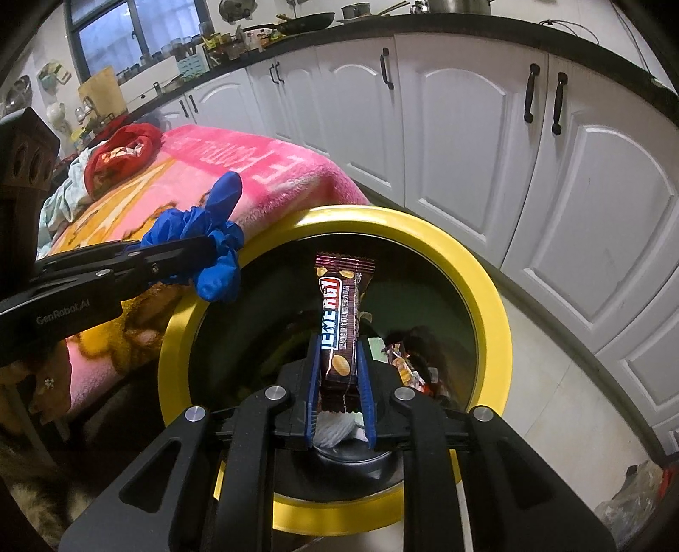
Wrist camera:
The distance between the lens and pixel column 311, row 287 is 12 in.
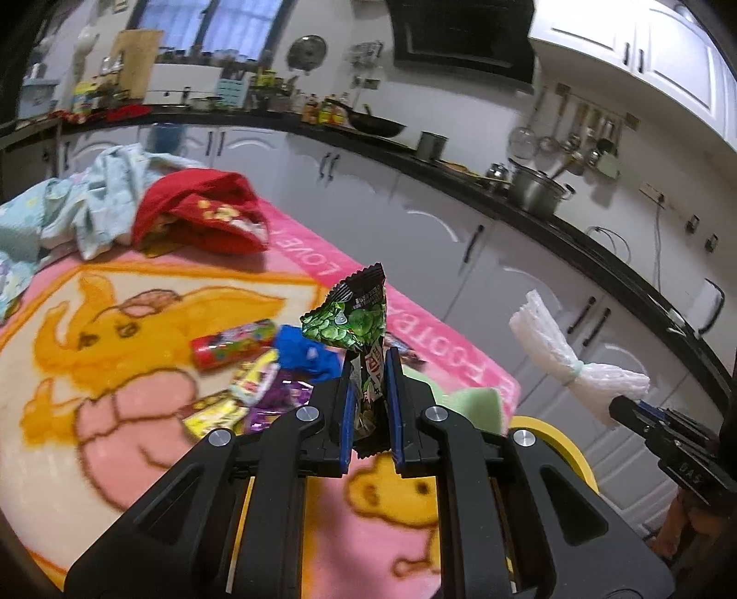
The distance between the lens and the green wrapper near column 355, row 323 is 5 in.
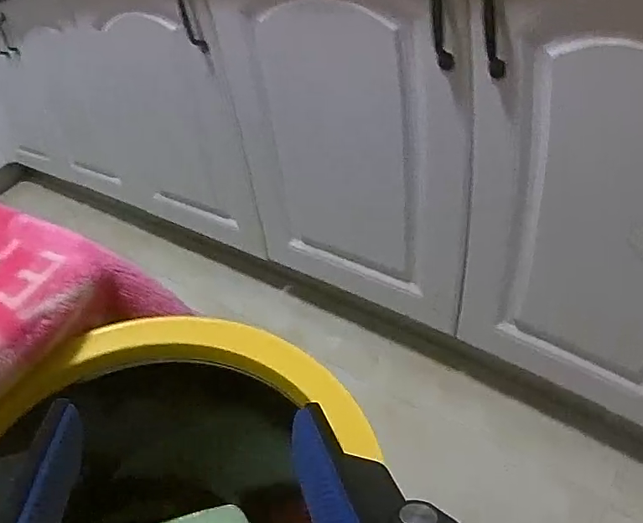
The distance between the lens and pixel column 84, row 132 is 45 in.
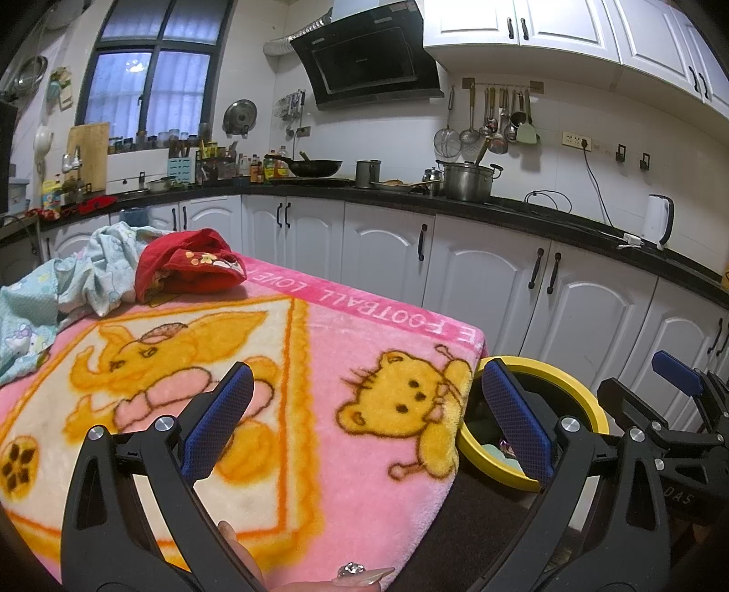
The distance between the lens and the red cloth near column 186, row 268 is 17 in.
